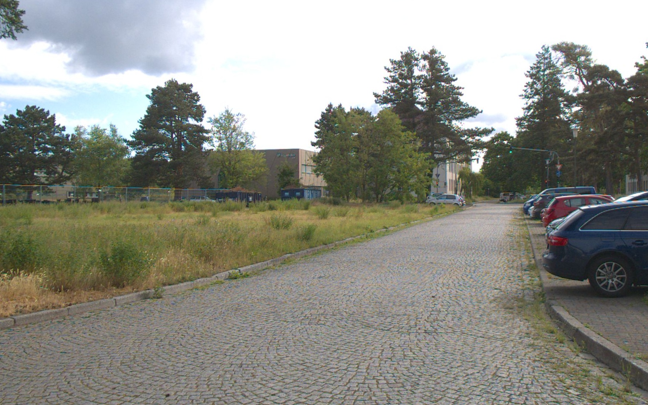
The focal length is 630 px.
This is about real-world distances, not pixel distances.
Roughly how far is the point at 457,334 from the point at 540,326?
1.33 metres

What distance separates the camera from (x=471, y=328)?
746 cm

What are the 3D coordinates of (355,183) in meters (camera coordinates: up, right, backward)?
(1.86, 3.32, -65.78)

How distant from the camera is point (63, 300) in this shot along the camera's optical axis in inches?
358

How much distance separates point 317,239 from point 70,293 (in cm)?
1031

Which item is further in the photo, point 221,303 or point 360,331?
point 221,303

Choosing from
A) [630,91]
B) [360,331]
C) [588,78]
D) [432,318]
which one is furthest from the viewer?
[588,78]

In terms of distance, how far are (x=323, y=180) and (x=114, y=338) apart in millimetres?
63926

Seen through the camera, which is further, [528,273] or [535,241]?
[535,241]

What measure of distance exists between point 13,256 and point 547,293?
9422 mm

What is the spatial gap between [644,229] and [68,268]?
9.76m

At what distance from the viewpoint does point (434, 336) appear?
274 inches

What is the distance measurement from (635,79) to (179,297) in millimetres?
61619

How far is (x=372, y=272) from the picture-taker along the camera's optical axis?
42.3 ft

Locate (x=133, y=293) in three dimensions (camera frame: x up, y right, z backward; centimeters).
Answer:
(-139, -305, -1011)

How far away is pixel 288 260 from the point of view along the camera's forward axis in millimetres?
15910

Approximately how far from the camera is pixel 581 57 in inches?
3075

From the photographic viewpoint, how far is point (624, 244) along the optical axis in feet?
31.8

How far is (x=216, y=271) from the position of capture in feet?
41.5

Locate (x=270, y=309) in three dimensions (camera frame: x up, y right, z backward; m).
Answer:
(-1.39, -0.72, -8.57)

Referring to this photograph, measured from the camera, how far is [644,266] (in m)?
9.57

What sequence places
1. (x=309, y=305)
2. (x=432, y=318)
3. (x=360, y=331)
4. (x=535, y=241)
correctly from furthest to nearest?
1. (x=535, y=241)
2. (x=309, y=305)
3. (x=432, y=318)
4. (x=360, y=331)

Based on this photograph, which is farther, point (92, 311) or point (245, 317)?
point (92, 311)
